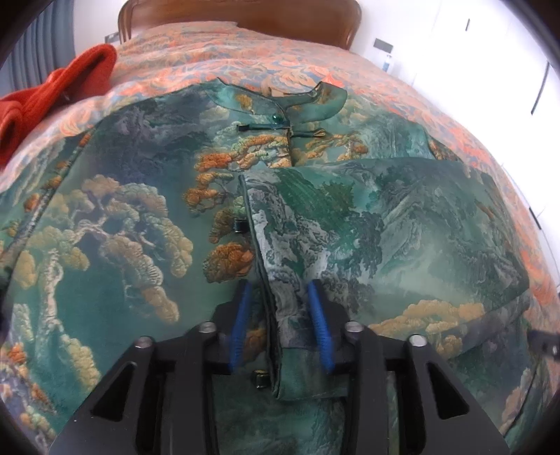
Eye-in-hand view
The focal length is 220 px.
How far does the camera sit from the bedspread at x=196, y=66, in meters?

It's 0.299 m away.

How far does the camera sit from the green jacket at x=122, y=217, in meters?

It's 0.101 m away.

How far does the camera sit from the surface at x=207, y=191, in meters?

It's 0.125 m away.

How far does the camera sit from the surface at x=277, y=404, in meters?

It's 0.075 m away.

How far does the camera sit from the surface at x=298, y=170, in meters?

It's 0.130 m away.

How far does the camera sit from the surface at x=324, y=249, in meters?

It's 0.109 m away.

